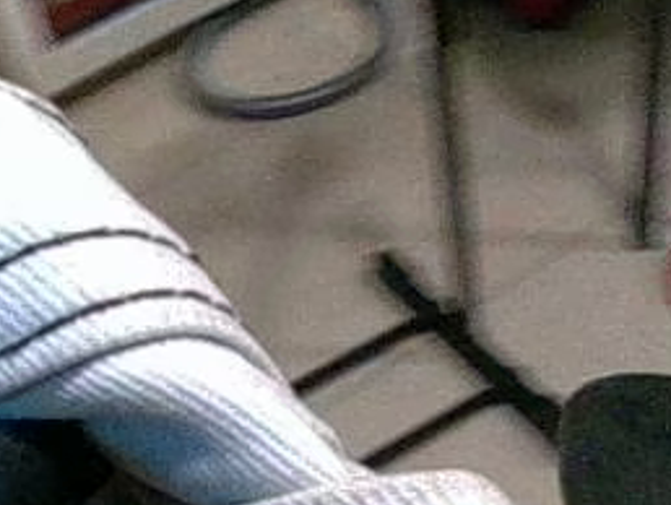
the point at column 487, row 381 depth (from camera) (cm)	115.5
depth at the point at column 175, row 428 (cm)	7.8
estimated 3D distance, the point at column 198, row 456 to the point at column 487, row 381 (cm)	109.8
the point at column 214, row 451 distance from viewpoint (cm)	7.7
the point at column 271, row 493 to the point at column 214, row 451 straight line (cm)	0.5
the point at column 175, row 428 to the point at column 40, row 183 dist (cm)	2.3
